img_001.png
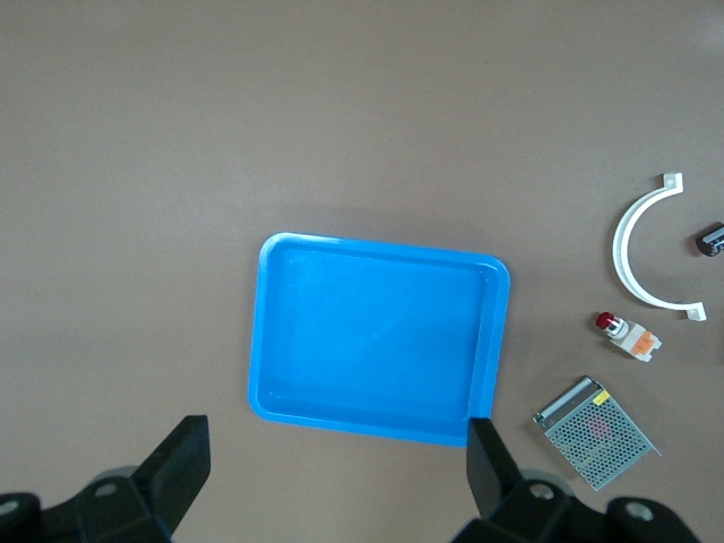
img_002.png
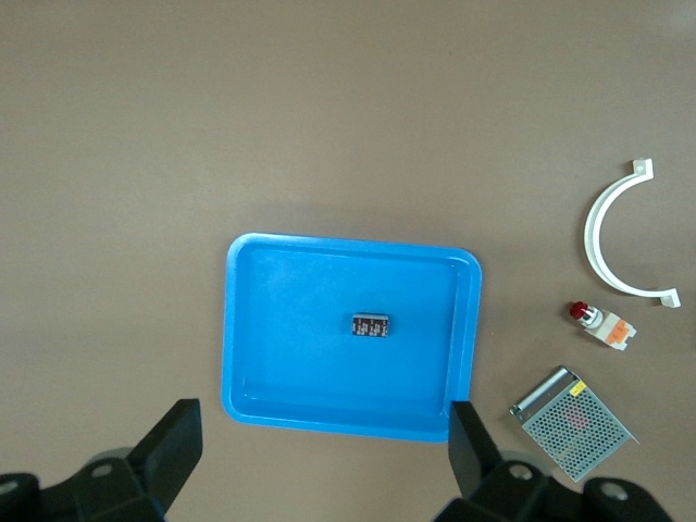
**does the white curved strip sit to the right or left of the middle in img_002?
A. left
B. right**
B

